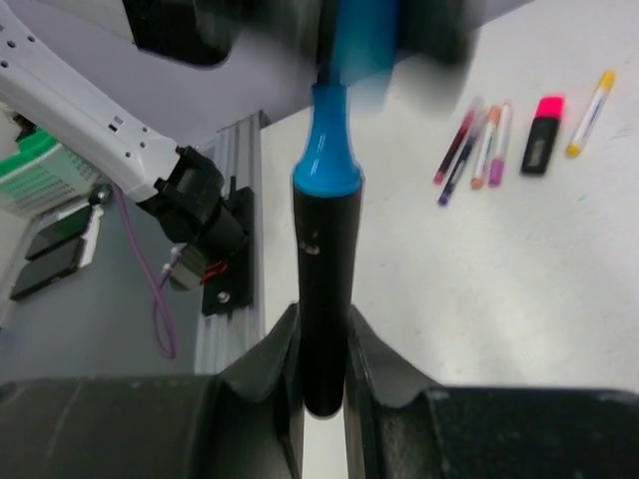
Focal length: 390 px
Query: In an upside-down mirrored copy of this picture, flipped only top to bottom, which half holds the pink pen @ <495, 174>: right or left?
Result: Right
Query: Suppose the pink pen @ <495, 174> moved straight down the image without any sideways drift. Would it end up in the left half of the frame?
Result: No
